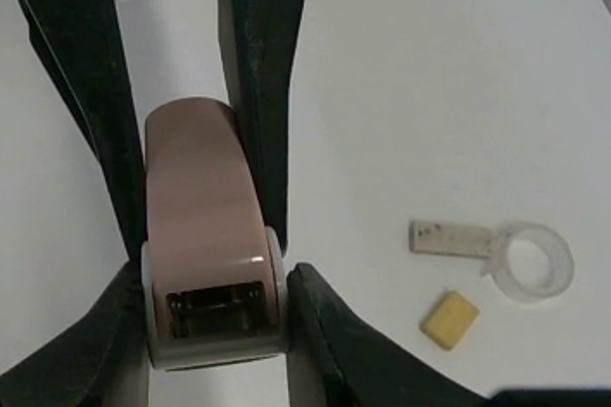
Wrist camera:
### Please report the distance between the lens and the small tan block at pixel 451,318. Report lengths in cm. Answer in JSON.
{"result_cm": 43}

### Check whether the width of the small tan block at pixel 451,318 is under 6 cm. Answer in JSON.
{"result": true}

